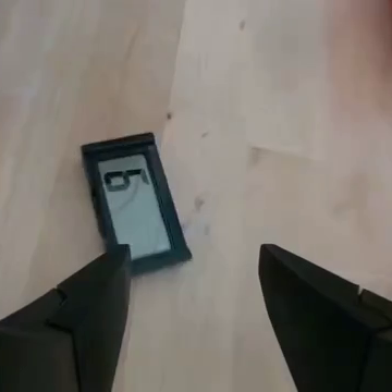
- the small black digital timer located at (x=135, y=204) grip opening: 3.5 centimetres.
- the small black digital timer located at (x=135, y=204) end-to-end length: 6.2 centimetres.
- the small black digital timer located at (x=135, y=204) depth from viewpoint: 15.9 centimetres.
